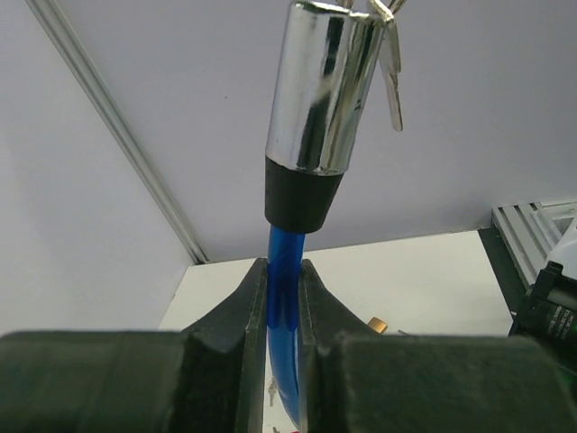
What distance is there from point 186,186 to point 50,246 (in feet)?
1.06

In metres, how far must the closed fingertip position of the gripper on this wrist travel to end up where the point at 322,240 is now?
0.72

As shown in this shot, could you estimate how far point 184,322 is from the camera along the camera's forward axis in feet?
2.52

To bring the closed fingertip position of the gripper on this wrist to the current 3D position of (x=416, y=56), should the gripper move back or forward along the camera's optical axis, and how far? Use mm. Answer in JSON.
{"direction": "forward", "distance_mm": 439}

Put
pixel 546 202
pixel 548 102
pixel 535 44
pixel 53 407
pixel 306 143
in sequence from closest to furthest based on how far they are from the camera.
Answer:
pixel 53 407, pixel 306 143, pixel 535 44, pixel 548 102, pixel 546 202

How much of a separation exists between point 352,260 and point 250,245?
282mm

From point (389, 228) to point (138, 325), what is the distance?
592 millimetres

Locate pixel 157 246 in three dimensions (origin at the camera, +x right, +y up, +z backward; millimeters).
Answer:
(-314, -58, -821)

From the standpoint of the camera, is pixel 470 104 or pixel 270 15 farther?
pixel 470 104

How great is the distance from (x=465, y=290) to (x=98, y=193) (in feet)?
2.33

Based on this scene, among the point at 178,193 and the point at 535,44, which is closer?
the point at 535,44

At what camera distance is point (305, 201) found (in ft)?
0.32

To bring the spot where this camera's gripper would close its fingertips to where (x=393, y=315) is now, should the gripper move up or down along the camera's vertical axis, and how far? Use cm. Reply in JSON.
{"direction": "down", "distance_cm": 14.9}

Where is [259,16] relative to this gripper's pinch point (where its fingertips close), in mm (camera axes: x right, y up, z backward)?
(-50, 365, -437)

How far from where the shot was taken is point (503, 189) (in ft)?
2.37

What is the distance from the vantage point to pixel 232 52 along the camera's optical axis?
62.8cm

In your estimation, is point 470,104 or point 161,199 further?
point 161,199

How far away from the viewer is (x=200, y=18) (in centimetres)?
60.0

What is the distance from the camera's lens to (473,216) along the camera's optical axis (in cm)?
77.1

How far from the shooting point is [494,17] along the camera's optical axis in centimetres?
53.8

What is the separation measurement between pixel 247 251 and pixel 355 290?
1.117 feet

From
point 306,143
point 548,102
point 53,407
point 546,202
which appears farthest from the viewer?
point 546,202

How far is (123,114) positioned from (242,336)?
0.78 m

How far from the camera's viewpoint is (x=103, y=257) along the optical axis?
0.66 metres

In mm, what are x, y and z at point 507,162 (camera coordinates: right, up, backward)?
(427, 117, -685)

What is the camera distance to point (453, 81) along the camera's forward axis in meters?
0.60

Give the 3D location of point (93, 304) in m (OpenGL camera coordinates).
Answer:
(-0.357, -0.149, -0.627)
